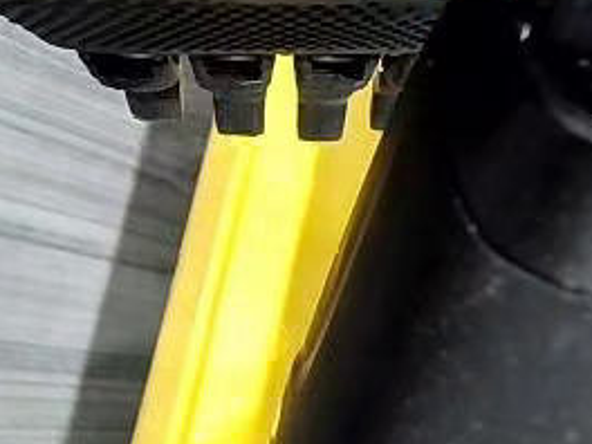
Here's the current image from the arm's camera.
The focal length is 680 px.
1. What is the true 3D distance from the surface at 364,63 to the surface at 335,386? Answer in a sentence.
I'd say 79 millimeters.
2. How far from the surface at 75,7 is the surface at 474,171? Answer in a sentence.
That's roughly 52 millimeters.
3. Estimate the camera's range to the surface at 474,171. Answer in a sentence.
I'd say 63 millimeters.
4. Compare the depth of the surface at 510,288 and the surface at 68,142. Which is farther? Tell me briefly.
the surface at 68,142
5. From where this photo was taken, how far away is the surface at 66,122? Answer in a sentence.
I'd estimate 683 millimeters.
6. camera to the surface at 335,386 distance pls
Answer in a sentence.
The depth is 79 millimeters.
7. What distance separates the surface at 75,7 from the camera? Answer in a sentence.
That's 82 millimeters.
